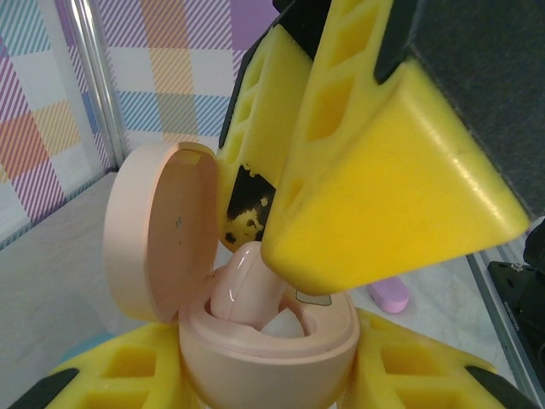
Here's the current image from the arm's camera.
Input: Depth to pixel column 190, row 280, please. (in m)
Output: Approximately 0.088 m
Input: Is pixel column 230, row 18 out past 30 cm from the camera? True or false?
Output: True
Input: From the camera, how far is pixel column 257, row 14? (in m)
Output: Approximately 0.589 m
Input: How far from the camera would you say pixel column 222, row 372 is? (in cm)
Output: Approximately 6.4 cm
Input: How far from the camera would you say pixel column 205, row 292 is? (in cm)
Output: Approximately 7.8 cm
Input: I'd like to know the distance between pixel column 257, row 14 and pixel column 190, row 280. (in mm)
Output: Approximately 616 mm
